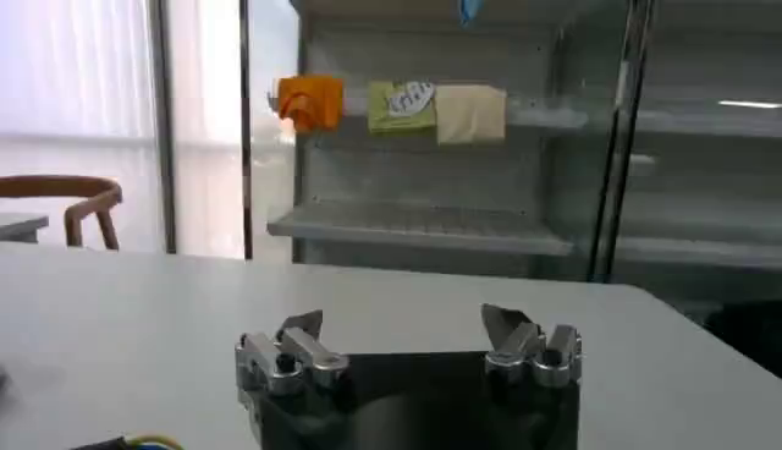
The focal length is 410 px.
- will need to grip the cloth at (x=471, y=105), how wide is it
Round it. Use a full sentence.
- The breadth of the cloth at (x=471, y=105) is about 19 cm.
